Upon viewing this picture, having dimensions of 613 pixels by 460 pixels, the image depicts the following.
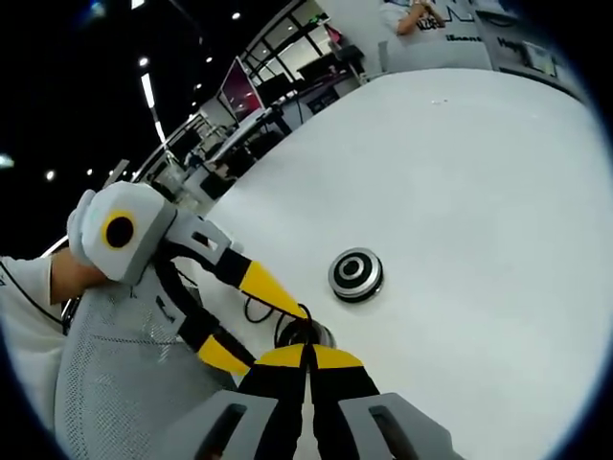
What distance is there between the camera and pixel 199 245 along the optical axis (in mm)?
133

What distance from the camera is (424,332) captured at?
0.110 meters

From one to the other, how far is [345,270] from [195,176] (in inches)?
129.50

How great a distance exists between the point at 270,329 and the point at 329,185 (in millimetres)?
198

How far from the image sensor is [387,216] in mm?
186

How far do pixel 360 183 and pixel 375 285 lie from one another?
146mm

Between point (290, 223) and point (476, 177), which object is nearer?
point (476, 177)

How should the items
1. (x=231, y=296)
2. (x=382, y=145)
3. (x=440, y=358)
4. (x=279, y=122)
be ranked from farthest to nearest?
(x=279, y=122), (x=382, y=145), (x=231, y=296), (x=440, y=358)

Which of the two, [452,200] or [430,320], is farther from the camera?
[452,200]

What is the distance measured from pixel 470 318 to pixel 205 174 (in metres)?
3.360

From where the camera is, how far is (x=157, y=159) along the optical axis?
3145 mm

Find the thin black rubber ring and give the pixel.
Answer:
[279, 333]

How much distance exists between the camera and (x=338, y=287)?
147mm

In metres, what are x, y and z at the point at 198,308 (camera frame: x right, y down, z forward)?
(-0.082, 0.048, 0.131)

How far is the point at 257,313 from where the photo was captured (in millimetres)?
200

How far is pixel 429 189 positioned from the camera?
6.88 inches

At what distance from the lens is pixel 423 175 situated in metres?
0.189

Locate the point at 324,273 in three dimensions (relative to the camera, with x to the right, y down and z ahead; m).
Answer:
(0.014, 0.028, 0.186)
